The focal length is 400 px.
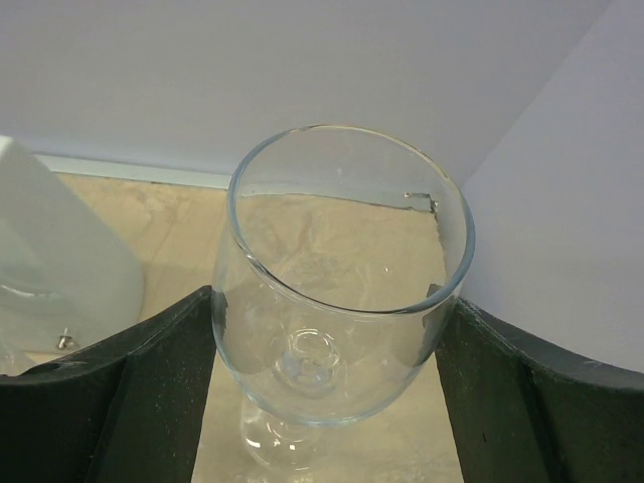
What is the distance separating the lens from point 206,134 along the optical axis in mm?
435

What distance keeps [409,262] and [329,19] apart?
261 mm

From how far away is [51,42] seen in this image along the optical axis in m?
0.34

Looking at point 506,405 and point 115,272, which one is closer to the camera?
point 506,405

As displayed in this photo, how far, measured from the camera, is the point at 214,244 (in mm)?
421

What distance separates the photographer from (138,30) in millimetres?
333

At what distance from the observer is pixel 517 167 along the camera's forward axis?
0.42 meters

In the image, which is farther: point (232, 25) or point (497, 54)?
point (497, 54)

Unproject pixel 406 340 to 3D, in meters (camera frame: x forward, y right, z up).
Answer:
(0.125, 0.024, -0.029)

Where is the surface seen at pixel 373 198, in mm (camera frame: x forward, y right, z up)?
(166, 18, 21)

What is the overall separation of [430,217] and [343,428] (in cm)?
26.6

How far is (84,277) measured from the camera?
0.889 ft

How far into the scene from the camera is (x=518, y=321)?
39.6cm

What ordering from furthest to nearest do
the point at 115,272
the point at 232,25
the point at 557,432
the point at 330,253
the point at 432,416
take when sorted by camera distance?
the point at 432,416 > the point at 232,25 > the point at 115,272 > the point at 330,253 > the point at 557,432

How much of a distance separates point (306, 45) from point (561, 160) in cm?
25.5

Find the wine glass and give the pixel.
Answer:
(337, 342)

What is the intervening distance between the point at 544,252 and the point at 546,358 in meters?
0.33

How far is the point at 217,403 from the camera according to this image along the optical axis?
13.61 inches
